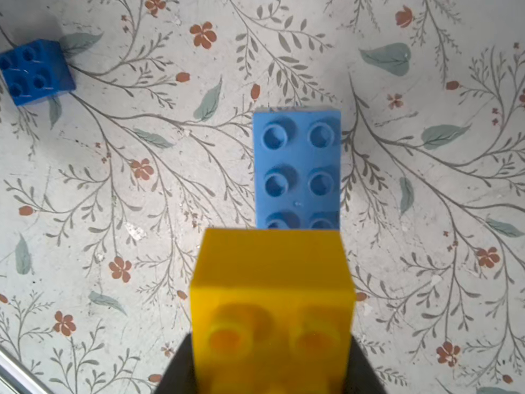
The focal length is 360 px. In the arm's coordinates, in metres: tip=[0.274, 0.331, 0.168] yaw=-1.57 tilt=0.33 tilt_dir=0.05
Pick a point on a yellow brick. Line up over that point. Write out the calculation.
Yellow brick: at (272, 290)
Spot straight below the gripper: (275, 353)
Gap right in the picture ≈ 0.000 m
Gap up in the picture ≈ 0.028 m
Picture right, in the arm's axes = (cos(yaw), sin(yaw)) = (cos(-1.57), sin(-1.57)) = (0.001, -1.000)
Picture up, in the arm's axes = (-sin(yaw), cos(yaw)) = (1.000, 0.001)
Move = gap right · picture right + gap up · picture up = 0.000 · (0.001, -1.000) + 0.028 · (1.000, 0.001) = (0.028, 0.000) m
New position = tip + move = (0.274, 0.331) + (0.028, 0.000) = (0.302, 0.331) m
Length of the move = √(0.028² + 0.000²) = 0.028 m
Lined up before moving (within 0.02 m)? 0.028 ≥ 0.02, so no
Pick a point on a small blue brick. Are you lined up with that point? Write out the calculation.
Small blue brick: at (297, 138)
Spot straight below the gripper: (275, 353)
Gap right in the picture ≈ 0.007 m
Gap up in the picture ≈ 0.050 m
Picture right, in the arm's axes = (cos(yaw), sin(yaw)) = (cos(-1.57), sin(-1.57)) = (0.001, -1.000)
Picture up, in the arm's axes = (-sin(yaw), cos(yaw)) = (1.000, 0.001)
Move = gap right · picture right + gap up · picture up = 0.007 · (0.001, -1.000) + 0.050 · (1.000, 0.001) = (0.050, -0.007) m
New position = tip + move = (0.274, 0.331) + (0.050, -0.007) = (0.324, 0.324) m
Length of the move = √(0.050² + (-0.007)²) = 0.050 m
Lined up (within 0.02 m)? 0.050 ≥ 0.02, so no
